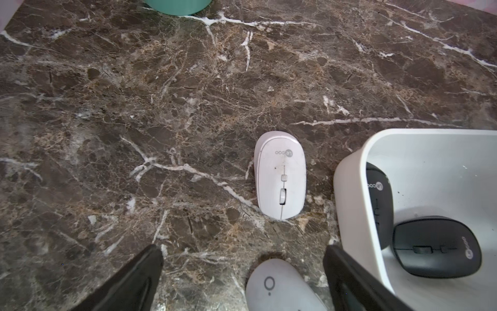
Query: In this image, is the white mouse near (278, 152) narrower than 3.3 cm? Write 1 for yes and 0 for no.
Result: 0
Query: Between the white mouse near (278, 152) and the black mouse near (435, 246), what's the distance? Give it in cm.
Result: 18.9 cm
